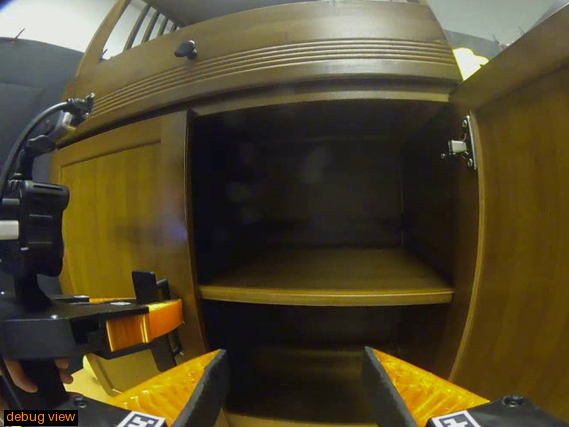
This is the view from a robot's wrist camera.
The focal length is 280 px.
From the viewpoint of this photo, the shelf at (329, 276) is 324 millimeters away.
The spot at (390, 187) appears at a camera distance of 559 millimeters.
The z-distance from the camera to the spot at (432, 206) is 336 millimeters.
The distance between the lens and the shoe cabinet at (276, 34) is 243 millimeters.
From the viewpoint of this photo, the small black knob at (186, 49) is 249 millimeters away.
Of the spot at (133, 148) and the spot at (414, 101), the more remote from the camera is the spot at (133, 148).
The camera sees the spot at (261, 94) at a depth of 257 millimeters.
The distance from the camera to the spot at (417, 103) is 242 millimeters.
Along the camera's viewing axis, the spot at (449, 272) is 261 millimeters out.
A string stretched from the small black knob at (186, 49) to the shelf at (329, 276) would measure 348 millimeters.
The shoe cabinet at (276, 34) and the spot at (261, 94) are 86 millimeters apart.
